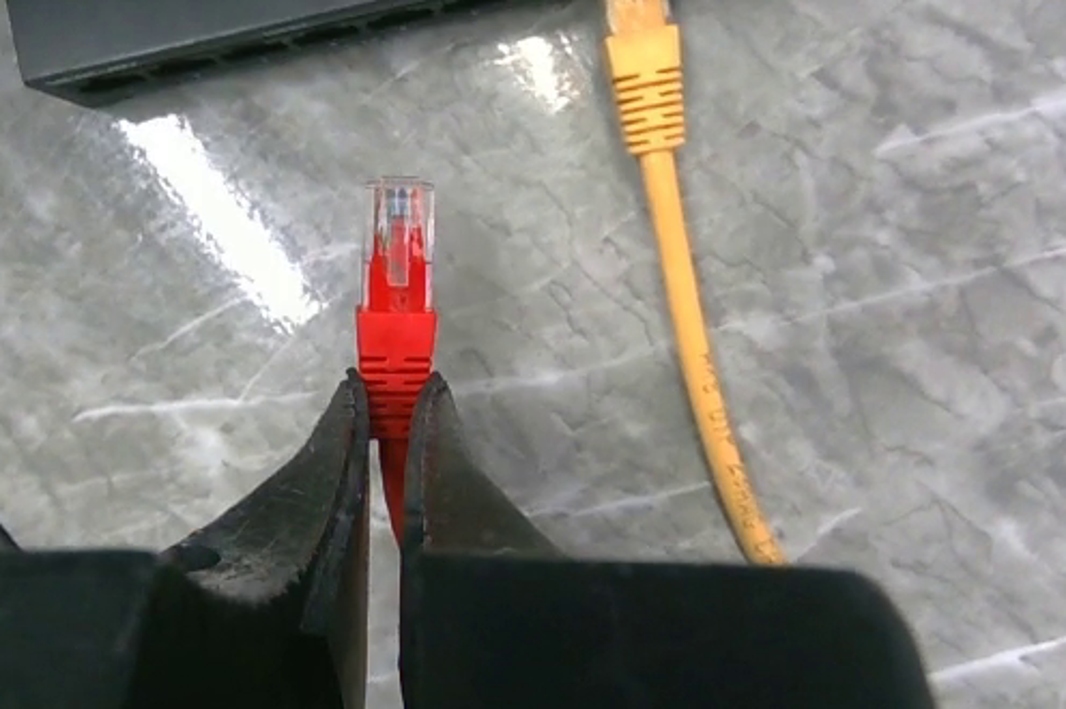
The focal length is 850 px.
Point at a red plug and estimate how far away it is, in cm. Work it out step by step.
Location: (396, 321)
Edge pixels: (359, 358), (430, 358)
Span in the image = 430 - 359 = 71 px
True span: about 1.2 cm
Depth = focal length * true span / span in the image = 850 * 1.2 / 71 = 14.4 cm
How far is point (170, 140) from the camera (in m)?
0.18
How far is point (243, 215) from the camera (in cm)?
17.8
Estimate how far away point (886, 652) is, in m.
0.03
